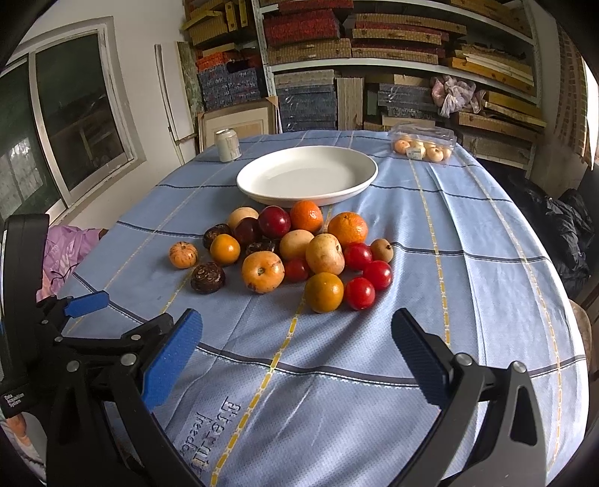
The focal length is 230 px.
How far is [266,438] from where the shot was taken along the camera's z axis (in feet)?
0.414

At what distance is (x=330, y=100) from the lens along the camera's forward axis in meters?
1.240

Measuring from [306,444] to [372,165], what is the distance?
0.415 meters

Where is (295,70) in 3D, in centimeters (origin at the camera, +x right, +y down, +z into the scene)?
(-0.3, -113.7, 116.6)

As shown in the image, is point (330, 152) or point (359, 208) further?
point (330, 152)

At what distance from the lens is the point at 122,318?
229 millimetres

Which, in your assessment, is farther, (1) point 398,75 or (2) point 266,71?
(2) point 266,71

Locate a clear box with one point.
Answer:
(422, 147)

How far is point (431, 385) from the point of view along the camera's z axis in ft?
0.203

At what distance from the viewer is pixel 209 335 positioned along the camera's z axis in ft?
0.684

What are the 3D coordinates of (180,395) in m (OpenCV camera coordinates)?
(-0.104, 0.133, 0.156)

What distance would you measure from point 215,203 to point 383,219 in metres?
0.302

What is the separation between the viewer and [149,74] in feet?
3.177

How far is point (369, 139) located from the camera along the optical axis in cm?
59.7

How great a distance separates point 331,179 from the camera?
1.350 feet

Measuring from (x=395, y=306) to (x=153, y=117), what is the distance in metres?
1.686

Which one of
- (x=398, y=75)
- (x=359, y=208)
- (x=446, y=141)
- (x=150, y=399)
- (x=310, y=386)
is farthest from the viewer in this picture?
(x=398, y=75)

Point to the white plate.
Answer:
(359,183)

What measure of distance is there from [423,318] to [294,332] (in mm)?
126
